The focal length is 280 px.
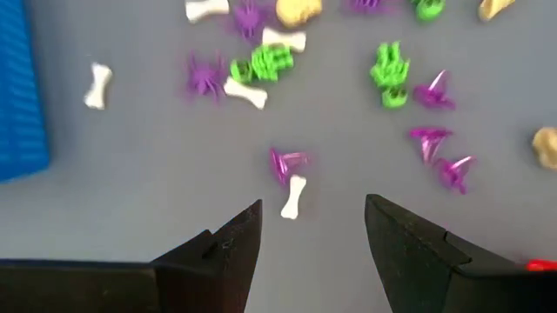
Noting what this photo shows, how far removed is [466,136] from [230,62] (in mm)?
143

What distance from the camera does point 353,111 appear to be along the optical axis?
0.534ft

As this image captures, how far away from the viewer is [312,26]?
0.162 meters

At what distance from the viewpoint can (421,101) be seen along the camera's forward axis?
0.160 meters

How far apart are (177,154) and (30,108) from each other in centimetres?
8.4

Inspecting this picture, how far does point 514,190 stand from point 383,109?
0.293 feet

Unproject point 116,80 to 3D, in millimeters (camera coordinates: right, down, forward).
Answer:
(-98, -47, 166)

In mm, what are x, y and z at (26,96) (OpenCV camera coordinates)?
(-141, -35, 154)

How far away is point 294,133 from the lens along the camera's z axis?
16.4 cm

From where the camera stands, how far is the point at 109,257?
0.170 m

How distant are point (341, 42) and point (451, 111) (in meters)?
0.075

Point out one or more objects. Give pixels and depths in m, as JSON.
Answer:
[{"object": "purple hat", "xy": [285, 163], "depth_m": 0.161}, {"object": "white bone", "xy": [292, 196], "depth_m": 0.162}]

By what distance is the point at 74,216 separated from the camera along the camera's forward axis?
16.9cm

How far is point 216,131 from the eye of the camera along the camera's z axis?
16.5 centimetres

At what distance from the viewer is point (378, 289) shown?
0.166m
